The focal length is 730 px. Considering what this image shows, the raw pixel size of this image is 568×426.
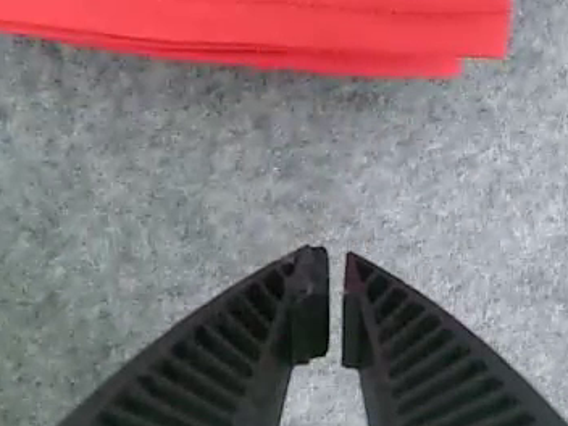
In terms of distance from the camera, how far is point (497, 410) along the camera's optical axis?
0.302 ft

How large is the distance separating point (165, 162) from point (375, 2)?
7.8cm

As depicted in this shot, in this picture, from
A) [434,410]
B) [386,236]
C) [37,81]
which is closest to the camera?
[434,410]

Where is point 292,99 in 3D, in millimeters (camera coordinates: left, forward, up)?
(-2, 219, 34)

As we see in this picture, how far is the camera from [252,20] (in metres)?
0.18

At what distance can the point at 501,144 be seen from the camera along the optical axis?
0.23 meters

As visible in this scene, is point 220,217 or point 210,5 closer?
point 210,5

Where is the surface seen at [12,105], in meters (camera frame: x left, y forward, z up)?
(0.073, 0.208, 0.030)

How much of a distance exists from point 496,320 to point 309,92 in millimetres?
103

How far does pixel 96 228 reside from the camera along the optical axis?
0.22 metres

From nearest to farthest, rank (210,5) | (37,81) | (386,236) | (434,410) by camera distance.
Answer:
(434,410)
(210,5)
(37,81)
(386,236)

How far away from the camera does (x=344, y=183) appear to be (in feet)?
0.75

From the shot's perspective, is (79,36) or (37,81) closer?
(79,36)

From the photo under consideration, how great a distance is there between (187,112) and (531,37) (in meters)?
0.11

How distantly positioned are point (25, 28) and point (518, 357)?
187mm

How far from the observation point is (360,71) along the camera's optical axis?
194 millimetres

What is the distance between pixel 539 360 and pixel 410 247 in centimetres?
6.7

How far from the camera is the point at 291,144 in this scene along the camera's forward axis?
22.2 cm

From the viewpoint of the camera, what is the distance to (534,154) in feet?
0.78

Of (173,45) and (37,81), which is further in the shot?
(37,81)

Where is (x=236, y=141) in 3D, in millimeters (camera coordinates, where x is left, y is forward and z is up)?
(14, 219, 21)

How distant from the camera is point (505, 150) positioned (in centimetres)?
23.5

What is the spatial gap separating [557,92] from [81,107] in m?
0.15
